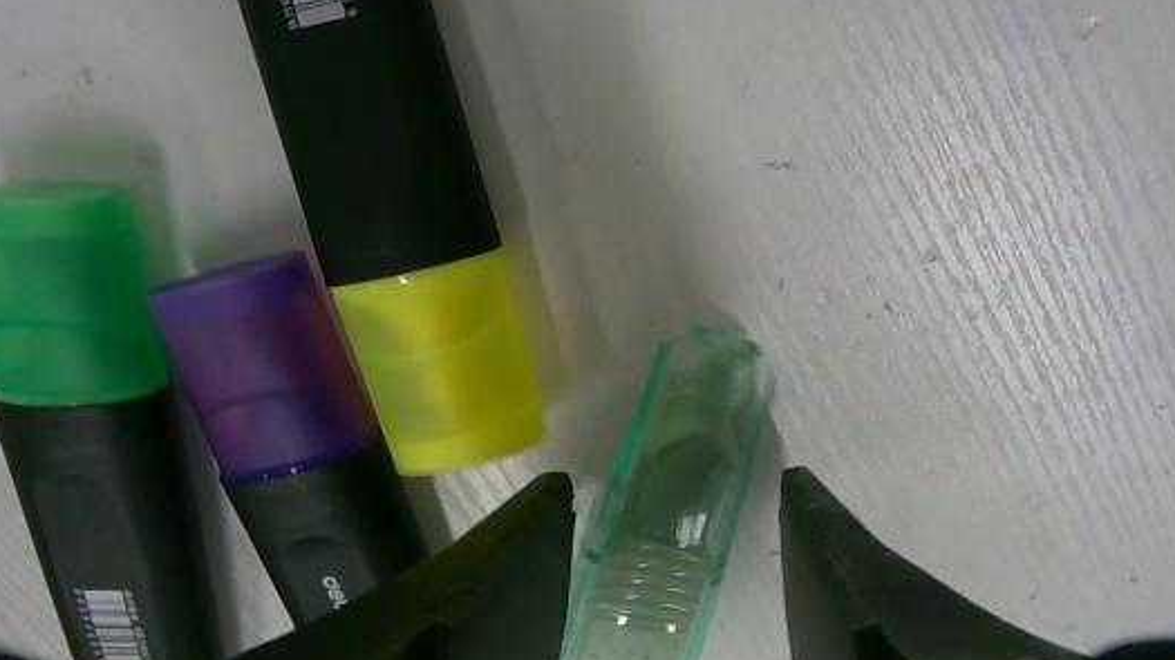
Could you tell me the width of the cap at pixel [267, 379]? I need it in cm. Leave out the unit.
2.5
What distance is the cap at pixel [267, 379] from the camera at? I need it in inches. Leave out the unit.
5.3
